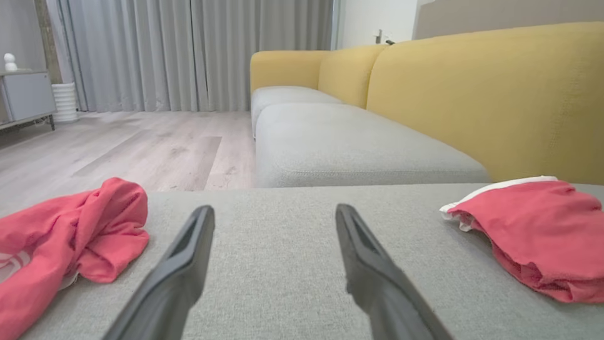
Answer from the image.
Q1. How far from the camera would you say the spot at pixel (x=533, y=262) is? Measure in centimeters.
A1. 27.4 cm.

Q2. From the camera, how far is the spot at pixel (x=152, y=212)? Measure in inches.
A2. 15.4 in.

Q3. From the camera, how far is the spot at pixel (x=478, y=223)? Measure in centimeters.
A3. I'd estimate 33.8 cm.

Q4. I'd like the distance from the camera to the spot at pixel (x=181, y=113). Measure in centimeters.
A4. It's roughly 334.0 cm from the lens.

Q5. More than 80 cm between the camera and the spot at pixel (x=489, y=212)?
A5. Nope

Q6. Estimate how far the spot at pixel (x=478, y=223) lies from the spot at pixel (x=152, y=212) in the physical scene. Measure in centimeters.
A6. Roughly 39.0 cm.

